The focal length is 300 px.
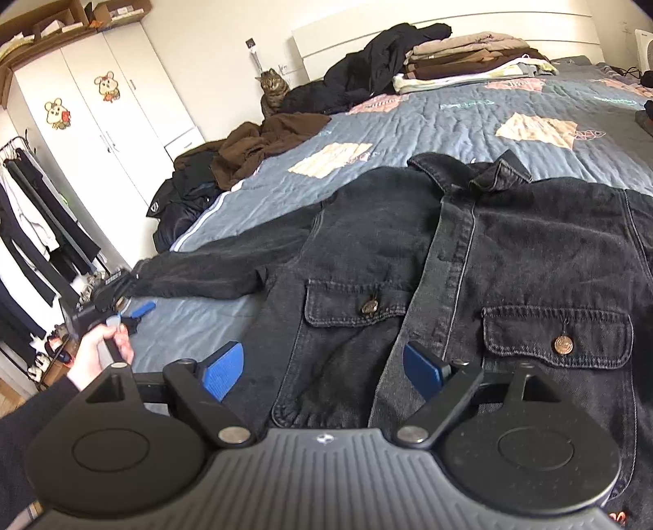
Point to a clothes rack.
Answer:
(29,228)

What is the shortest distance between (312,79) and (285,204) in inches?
51.98

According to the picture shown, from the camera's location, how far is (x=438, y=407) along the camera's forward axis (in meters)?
0.064

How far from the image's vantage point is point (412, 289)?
0.301 m

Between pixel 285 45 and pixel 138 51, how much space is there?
1194 mm

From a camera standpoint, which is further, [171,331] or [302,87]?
[302,87]

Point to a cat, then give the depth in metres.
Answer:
[272, 92], 1.338 metres

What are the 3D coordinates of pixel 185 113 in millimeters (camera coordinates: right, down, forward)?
(-1085, -1273, 1986)

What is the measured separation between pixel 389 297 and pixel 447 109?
740 millimetres

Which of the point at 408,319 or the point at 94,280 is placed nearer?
the point at 408,319

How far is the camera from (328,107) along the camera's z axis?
3.739 feet

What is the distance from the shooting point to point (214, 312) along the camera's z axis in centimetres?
42.5

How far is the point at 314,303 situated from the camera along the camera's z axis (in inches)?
12.82

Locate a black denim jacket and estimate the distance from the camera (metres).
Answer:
[510,245], 0.288 metres

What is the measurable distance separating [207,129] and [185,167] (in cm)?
120.6

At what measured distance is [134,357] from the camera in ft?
1.379

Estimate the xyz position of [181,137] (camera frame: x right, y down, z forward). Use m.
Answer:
(-1.083, -1.055, 1.989)

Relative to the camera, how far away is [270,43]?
1467 millimetres

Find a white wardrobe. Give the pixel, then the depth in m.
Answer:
(102, 122), 1.393 m

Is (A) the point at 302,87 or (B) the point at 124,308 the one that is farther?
(A) the point at 302,87

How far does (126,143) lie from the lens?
158.2 cm
